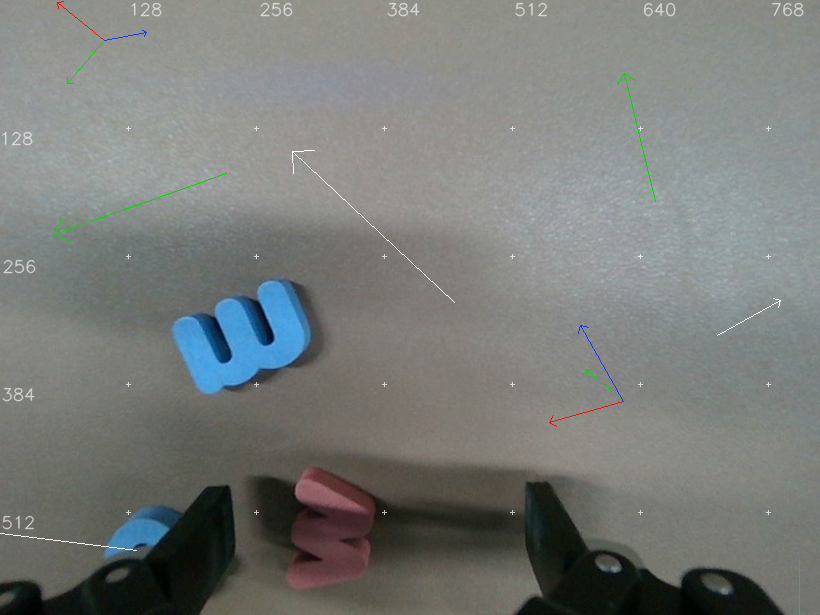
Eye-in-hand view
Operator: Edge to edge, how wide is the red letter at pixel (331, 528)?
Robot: 0.023 metres.
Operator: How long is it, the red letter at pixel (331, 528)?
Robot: 0.033 metres.
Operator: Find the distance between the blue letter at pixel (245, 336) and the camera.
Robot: 0.141 metres.
